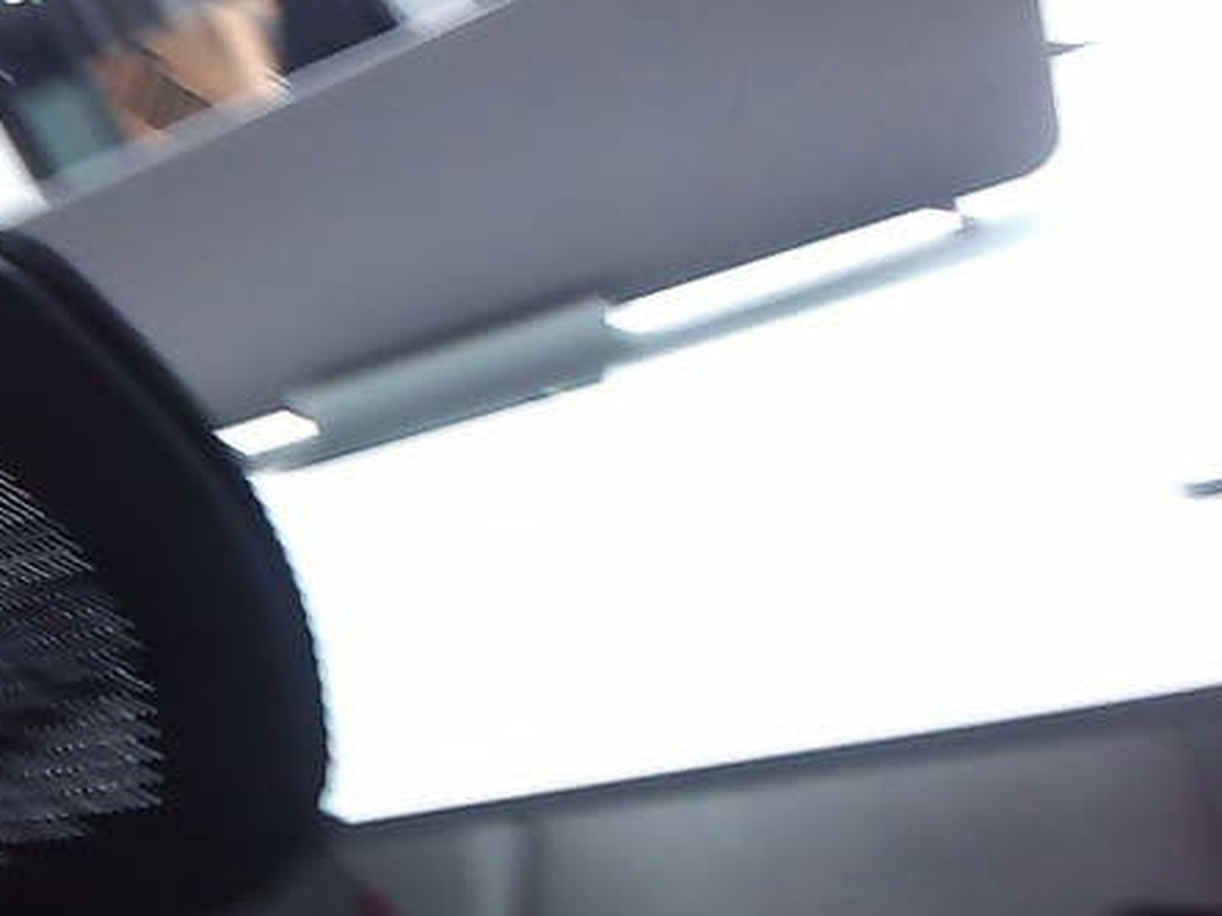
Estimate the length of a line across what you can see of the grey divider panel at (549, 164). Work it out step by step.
Actual size ~ 29.0 cm
Endpoints: (501, 5), (590, 296)
Size in pixels = sqrt((590 - 501)**2 + (296 - 5)**2) = 304 px
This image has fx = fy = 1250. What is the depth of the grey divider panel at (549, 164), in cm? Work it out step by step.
Depth = focal length * actual size / size in pixels = 1250 * 29.0 / 304 = 119.2 cm
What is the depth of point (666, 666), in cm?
79.3
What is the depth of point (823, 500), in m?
0.896
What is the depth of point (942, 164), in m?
1.179
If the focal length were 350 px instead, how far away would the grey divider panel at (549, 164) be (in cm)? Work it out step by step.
Depth = focal length * actual size / size in pixels = 350 * 29.0 / 304 = 33.4 cm
